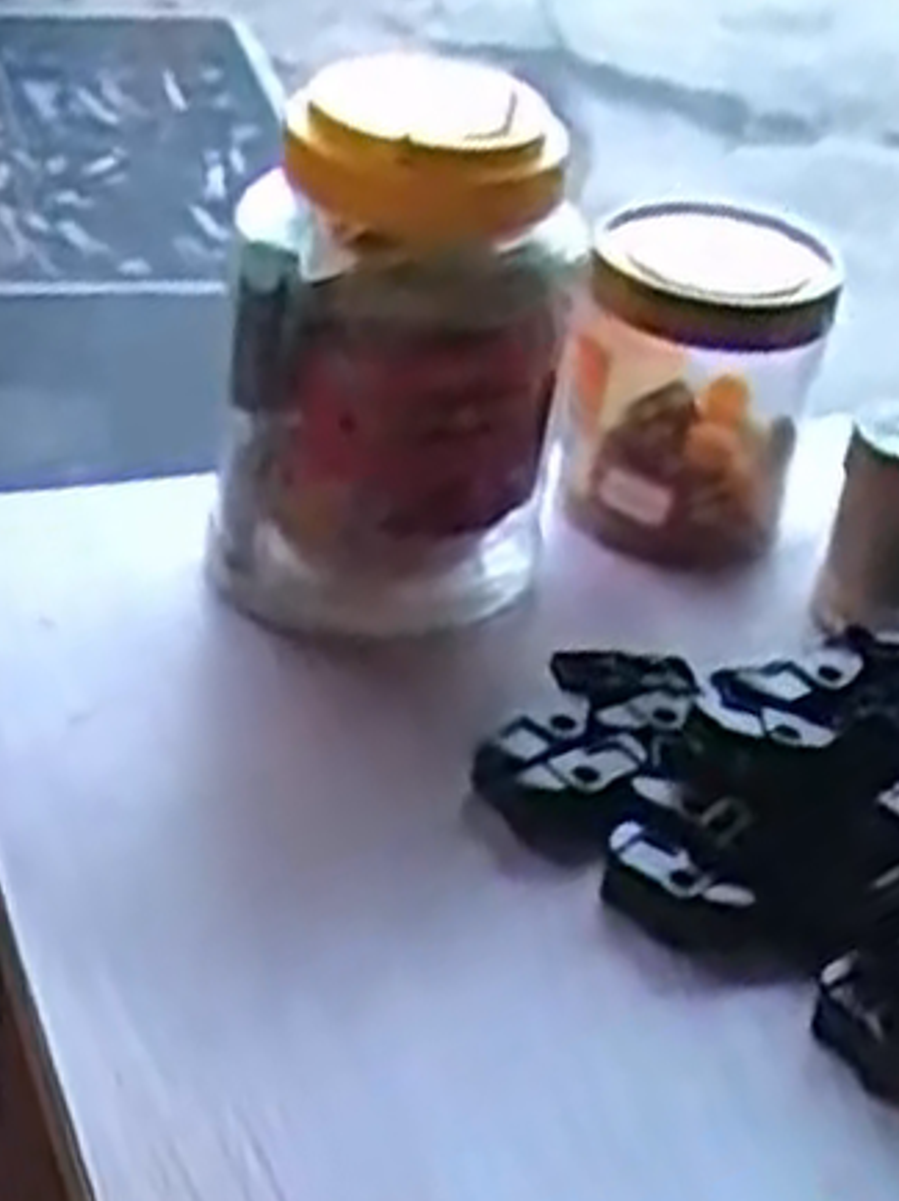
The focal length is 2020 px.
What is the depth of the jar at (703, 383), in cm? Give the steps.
Opposite edges: (700, 201), (700, 568)
Physical span ≈ 13.1 cm
Span in pixels = 568 - 201 = 367 px
Depth = focal length · physical span / span in pixels = 2020 · 13.1 / 367 = 72.1 cm
